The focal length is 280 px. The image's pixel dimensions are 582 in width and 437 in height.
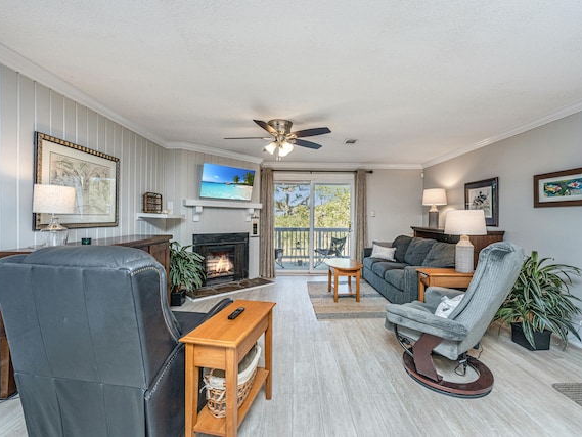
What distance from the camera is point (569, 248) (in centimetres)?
273

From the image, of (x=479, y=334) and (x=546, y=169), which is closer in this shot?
(x=479, y=334)

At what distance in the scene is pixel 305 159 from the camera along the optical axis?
211 inches

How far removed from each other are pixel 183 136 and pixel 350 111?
2.49 m

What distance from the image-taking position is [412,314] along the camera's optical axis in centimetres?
201

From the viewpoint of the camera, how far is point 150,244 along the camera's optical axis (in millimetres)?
2989

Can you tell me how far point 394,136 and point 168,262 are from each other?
11.3 ft

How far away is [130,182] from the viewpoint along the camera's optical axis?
362cm

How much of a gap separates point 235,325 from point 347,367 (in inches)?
50.5

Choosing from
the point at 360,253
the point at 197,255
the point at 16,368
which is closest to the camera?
the point at 16,368

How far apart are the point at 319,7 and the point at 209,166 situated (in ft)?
11.3

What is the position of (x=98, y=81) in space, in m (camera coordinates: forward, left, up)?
(2.47, 1.65, 1.18)

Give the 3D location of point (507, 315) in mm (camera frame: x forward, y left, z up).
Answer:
(2597, -2087, -933)

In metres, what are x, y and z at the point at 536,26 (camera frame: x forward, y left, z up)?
(1.58, -1.44, 1.13)

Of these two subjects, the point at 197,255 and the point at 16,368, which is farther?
the point at 197,255

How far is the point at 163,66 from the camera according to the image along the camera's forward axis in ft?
7.18

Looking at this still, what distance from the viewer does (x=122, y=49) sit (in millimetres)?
1981

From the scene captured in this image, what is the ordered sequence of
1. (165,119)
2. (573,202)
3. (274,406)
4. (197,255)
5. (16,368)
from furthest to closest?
1. (197,255)
2. (165,119)
3. (573,202)
4. (274,406)
5. (16,368)

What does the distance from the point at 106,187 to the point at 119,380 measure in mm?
2544

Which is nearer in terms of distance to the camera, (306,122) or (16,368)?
(16,368)

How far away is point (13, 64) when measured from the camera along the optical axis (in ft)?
6.86

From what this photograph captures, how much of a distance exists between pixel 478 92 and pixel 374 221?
356 cm

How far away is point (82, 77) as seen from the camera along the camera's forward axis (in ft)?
7.89
